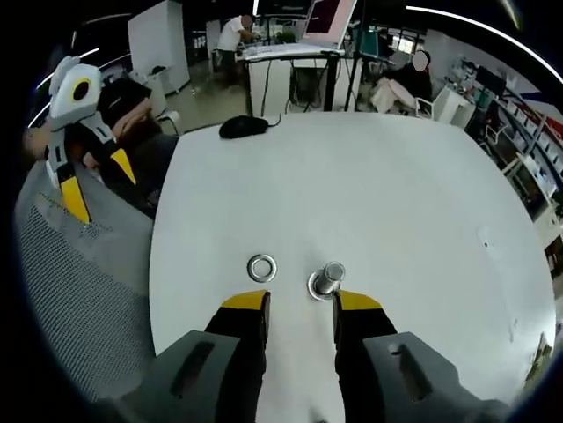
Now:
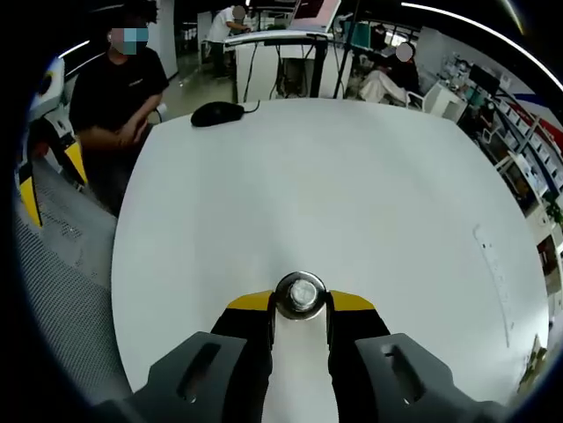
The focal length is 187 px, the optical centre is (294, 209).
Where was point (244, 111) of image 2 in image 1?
[268, 125]
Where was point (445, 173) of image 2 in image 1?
[450, 179]
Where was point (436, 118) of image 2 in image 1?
[444, 125]
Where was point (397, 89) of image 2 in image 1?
[407, 95]
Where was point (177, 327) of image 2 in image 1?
hidden
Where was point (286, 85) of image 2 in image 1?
[298, 94]
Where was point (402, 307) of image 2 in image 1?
[410, 295]
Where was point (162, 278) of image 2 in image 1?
[202, 272]
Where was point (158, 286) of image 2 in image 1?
[198, 279]
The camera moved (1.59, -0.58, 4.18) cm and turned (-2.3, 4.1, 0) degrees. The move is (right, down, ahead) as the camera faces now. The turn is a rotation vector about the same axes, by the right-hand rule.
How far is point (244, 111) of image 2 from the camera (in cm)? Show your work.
Match in image 1: (268, 125)
Lens distortion: too large to triangulate
Depth by eye ≈ 35.4 cm
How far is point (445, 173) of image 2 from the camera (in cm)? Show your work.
Match in image 1: (450, 179)
Lens distortion: too large to triangulate
Depth by eye ≈ 31.7 cm
